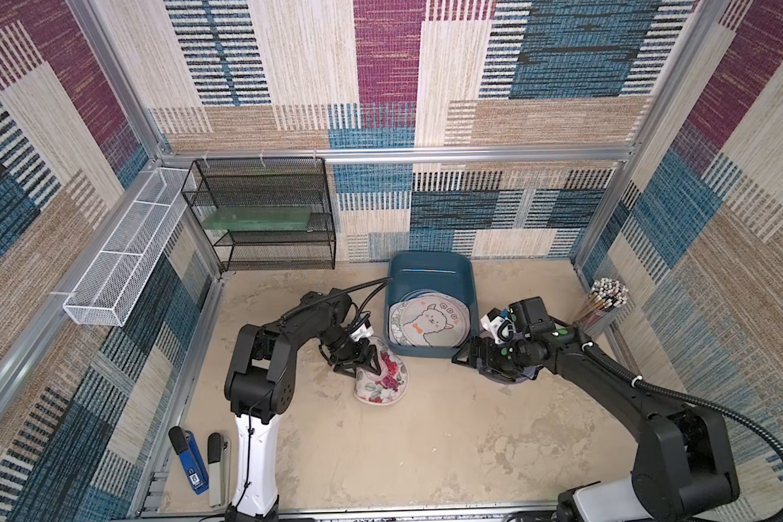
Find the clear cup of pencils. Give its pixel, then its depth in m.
(607, 295), 0.899 m
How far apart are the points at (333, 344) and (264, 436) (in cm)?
29.6
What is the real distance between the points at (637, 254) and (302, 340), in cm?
89.4
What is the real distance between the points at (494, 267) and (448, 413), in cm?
53.0
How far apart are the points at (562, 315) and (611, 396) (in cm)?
60.1
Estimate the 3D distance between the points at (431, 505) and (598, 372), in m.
0.466
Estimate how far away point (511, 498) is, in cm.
79.8
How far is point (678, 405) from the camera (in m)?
0.472
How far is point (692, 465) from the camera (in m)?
0.458
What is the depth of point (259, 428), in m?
0.590
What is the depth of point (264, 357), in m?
0.623
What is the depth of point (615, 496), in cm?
56.0
